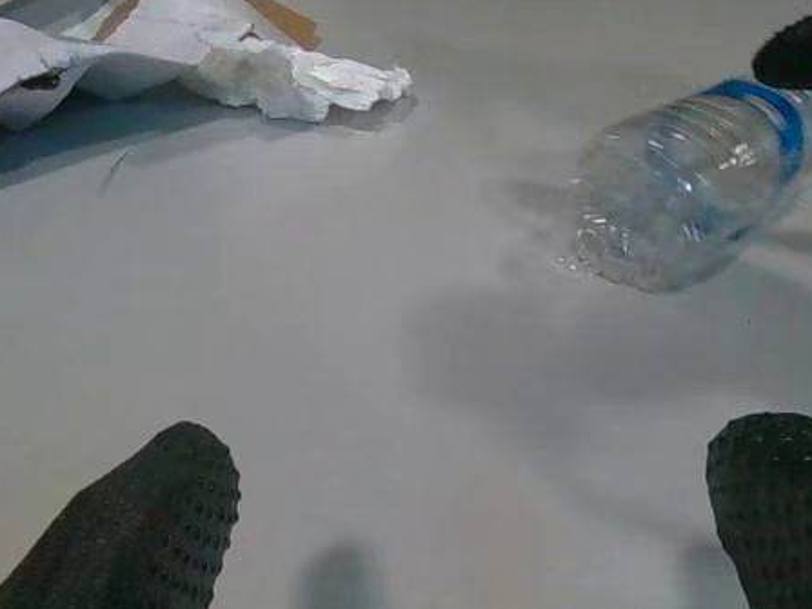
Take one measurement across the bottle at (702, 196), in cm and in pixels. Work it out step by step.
True span ≈ 5.8 cm
Edges: (667, 106), (728, 261)
Apparent span = √((728 - 667)² + (261 - 106)²) = 167 px
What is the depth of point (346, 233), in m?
0.25
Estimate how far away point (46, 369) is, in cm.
18.8
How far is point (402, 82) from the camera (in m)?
0.33
